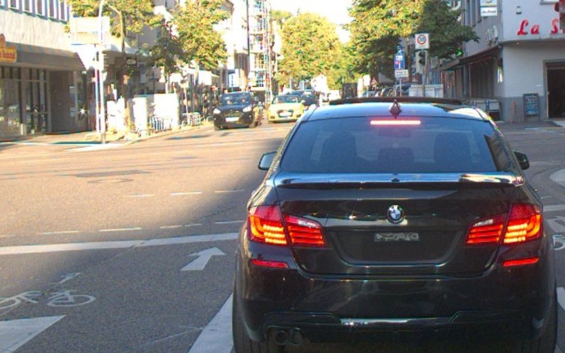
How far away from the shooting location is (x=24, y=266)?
1067 centimetres

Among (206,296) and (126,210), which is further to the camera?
(126,210)

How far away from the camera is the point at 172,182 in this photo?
1950 centimetres

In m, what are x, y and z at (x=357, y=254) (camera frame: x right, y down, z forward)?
(0.39, 0.38, 5.81)

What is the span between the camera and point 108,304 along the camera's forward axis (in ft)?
28.1

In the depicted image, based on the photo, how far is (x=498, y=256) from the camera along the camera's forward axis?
222 inches

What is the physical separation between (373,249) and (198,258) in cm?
540

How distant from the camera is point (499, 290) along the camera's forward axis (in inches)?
220

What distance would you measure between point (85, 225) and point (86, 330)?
614 cm

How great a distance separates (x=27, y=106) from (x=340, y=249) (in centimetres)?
4290

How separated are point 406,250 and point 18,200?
12546 millimetres

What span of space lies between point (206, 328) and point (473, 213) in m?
2.64

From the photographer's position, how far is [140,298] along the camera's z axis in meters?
8.83

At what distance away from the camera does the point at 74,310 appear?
8.43m

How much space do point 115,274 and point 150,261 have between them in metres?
0.65

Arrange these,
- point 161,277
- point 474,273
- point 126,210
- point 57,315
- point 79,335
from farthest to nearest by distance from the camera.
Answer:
point 126,210, point 161,277, point 57,315, point 79,335, point 474,273

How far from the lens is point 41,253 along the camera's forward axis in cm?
1162

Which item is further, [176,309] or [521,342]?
[176,309]

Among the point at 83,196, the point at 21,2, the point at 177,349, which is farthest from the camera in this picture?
the point at 21,2

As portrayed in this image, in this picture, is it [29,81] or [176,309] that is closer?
[176,309]

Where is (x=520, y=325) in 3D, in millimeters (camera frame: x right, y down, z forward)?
(1207, 725, 5624)

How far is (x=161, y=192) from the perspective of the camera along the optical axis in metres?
18.0

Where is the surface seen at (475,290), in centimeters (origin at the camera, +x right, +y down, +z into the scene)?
(97, 55, 557)
